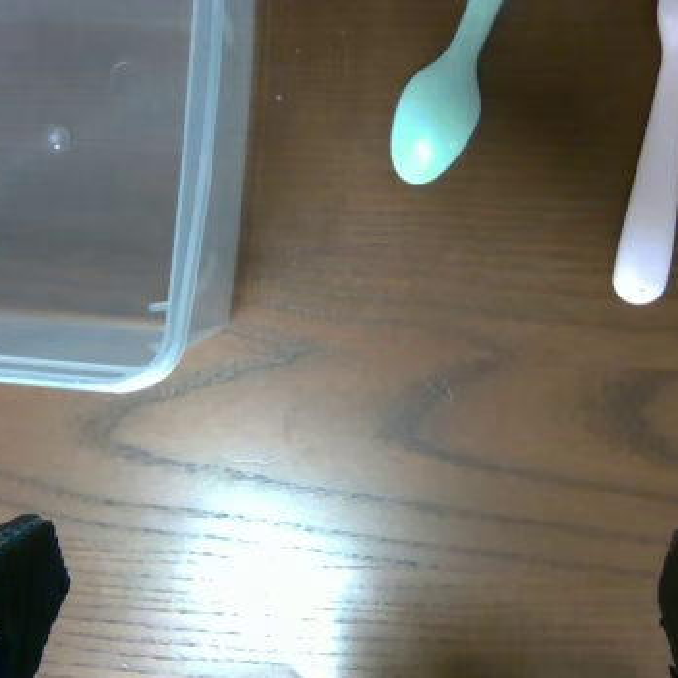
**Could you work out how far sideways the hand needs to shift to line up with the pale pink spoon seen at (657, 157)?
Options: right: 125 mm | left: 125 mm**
right: 125 mm

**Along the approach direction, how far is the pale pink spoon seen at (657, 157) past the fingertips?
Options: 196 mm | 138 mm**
196 mm

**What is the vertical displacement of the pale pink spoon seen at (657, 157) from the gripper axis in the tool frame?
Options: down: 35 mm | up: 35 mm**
up: 35 mm

